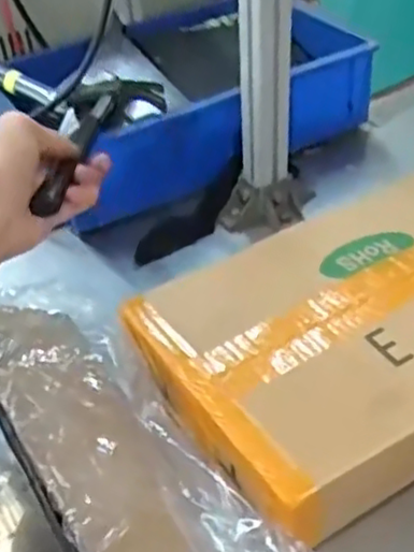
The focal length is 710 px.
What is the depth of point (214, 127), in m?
0.692
